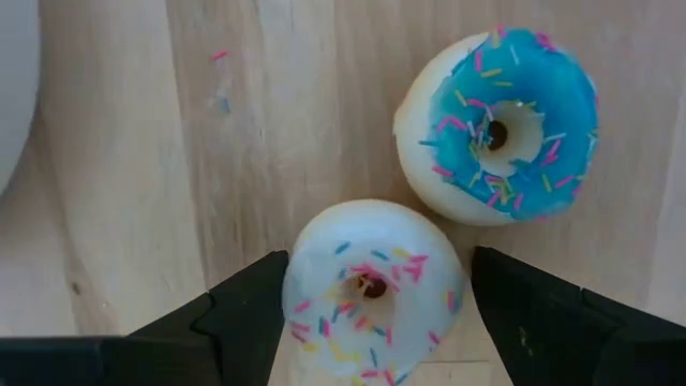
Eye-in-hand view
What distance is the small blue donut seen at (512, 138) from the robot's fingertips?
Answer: About 52 millimetres
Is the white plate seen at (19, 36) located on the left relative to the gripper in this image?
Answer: Yes
